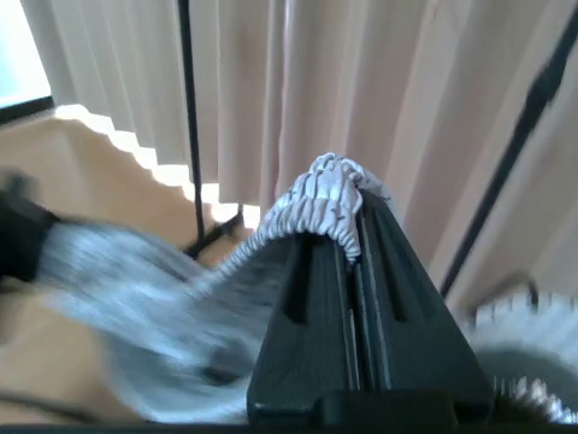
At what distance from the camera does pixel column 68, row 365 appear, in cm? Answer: It's roughly 101.0 cm from the lens.
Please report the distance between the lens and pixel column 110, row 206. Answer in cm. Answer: Pixel column 110, row 206 sits about 143.1 cm away.
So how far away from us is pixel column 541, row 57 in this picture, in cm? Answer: Roughly 61.1 cm.
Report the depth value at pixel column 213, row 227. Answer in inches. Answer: Approximately 53.3 in.
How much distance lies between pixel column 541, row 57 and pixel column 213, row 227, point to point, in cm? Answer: The distance is about 103.9 cm.
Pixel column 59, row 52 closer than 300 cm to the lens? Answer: Yes
